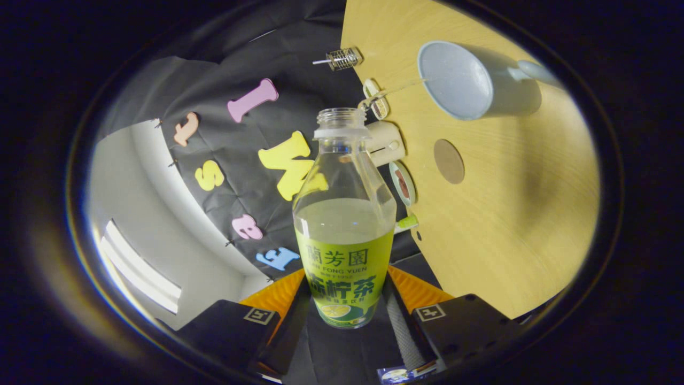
> From where this photo was taken, how far away is the round coaster at pixel <449, 161> (centimeters)? A rough figure will do. Answer in JSON.
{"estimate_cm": 31}
> What is the depth value of pixel <216, 248> (centimeters)? A rough figure will do. Answer in JSON.
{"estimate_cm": 125}
> Which one is more distant from the lens: pixel <226, 237> or pixel <402, 81>? Answer in JSON.
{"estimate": "pixel <226, 237>"}
